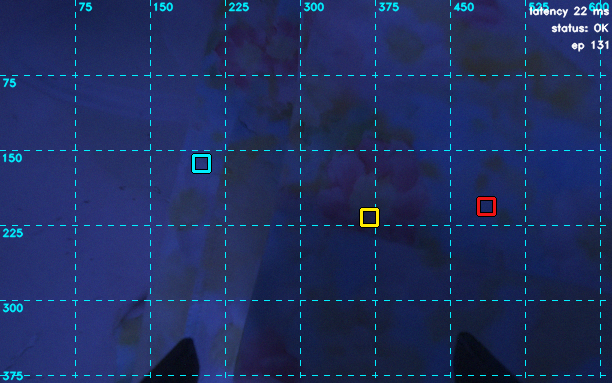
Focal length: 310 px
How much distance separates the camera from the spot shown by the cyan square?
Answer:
20.0 cm
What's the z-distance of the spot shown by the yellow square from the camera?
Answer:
16.3 cm
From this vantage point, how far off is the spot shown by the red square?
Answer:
16.6 cm
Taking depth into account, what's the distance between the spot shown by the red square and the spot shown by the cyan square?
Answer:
16.8 cm
